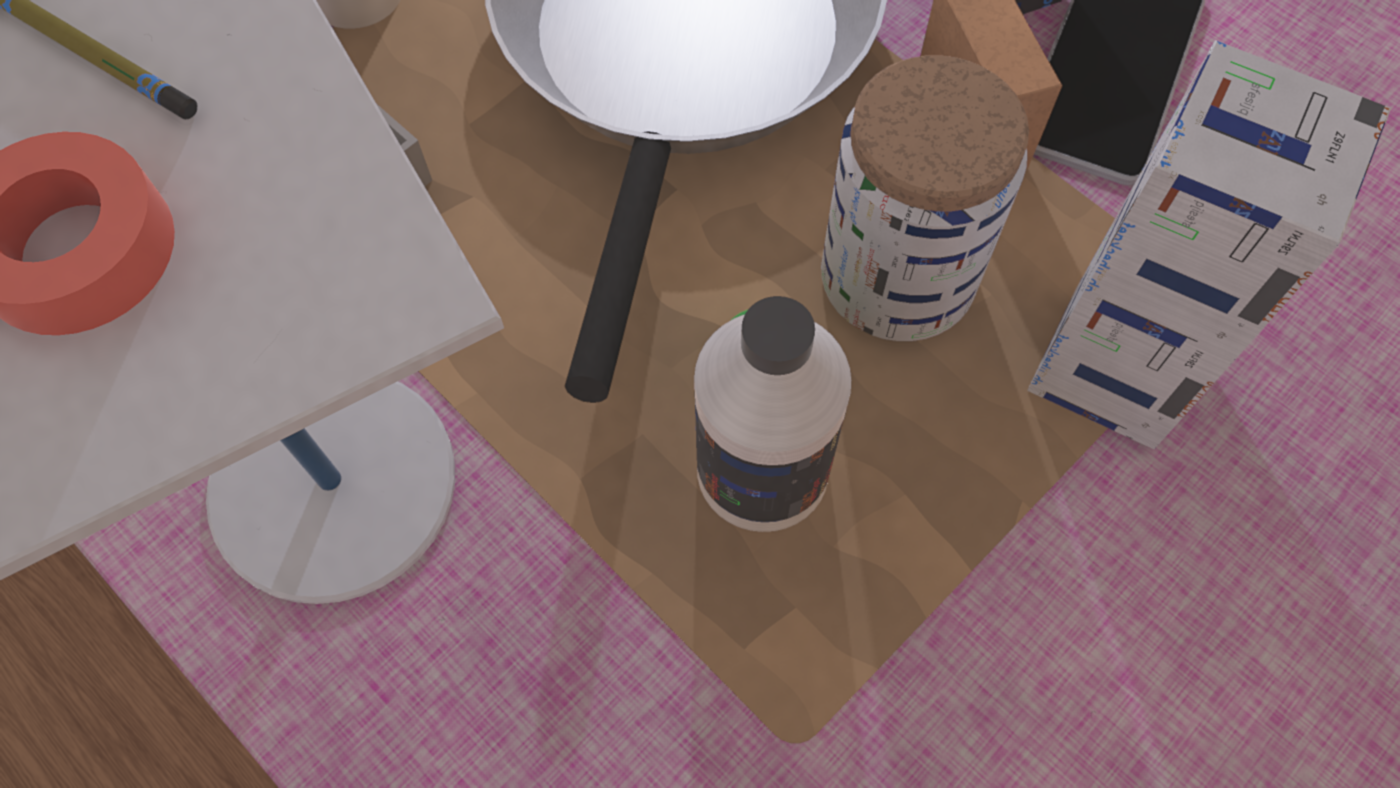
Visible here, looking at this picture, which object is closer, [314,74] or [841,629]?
[314,74]

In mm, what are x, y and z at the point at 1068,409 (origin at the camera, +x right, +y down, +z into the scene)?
(197, 8, 637)

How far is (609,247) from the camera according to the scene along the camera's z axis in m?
0.61

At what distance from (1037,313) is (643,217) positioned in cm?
22.6

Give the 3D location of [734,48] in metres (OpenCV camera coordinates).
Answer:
(0.021, -0.214, 0.738)

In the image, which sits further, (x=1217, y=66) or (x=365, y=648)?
(x=365, y=648)

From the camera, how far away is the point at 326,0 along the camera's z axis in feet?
2.38

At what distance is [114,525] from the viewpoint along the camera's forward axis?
618 millimetres

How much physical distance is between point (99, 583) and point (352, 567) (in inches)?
41.94

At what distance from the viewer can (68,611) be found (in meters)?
1.47

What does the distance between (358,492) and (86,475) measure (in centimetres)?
28.6

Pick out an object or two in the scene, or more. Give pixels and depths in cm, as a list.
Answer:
- box (1210, 241): 47.6 cm
- bottle (769, 414): 50.2 cm

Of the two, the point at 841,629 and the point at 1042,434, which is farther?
the point at 1042,434

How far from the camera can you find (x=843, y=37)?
730 mm

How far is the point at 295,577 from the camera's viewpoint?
23.50 inches

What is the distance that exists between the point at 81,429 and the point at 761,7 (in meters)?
0.53

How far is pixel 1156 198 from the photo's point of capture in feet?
1.54

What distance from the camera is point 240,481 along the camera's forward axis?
61.9cm
